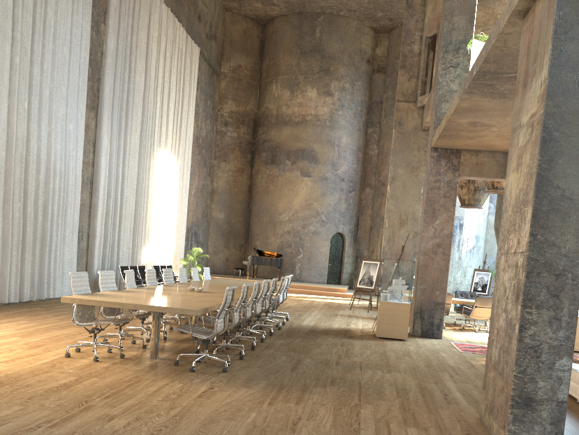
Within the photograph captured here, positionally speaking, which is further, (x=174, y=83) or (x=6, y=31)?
(x=174, y=83)

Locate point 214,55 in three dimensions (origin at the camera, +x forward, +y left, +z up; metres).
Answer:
(26.25, 3.08, 6.52)

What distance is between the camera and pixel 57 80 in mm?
13419

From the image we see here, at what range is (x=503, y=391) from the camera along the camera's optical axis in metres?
5.09

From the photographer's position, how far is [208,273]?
1386 centimetres

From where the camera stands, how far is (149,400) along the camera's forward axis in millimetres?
5530

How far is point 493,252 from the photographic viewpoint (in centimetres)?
2723

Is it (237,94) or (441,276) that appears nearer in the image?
(441,276)

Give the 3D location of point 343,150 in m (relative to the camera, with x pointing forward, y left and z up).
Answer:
(26.95, -2.34, 2.84)

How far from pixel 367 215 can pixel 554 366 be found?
23312 mm

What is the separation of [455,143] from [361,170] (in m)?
15.9

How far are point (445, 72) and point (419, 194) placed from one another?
23.5ft

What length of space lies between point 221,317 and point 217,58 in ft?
69.0

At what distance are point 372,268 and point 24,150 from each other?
9.87 meters

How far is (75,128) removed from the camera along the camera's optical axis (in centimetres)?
1419

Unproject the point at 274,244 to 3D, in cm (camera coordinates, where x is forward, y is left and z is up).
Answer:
(2664, 63, -118)

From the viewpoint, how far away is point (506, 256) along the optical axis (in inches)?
220

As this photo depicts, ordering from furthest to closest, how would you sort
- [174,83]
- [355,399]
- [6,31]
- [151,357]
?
1. [174,83]
2. [6,31]
3. [151,357]
4. [355,399]

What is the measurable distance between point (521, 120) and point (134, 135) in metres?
13.7

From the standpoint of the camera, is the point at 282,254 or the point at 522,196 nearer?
the point at 522,196

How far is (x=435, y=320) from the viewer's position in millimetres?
12393

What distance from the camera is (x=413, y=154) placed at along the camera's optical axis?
1961cm

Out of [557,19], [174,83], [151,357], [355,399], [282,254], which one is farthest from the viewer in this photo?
[282,254]
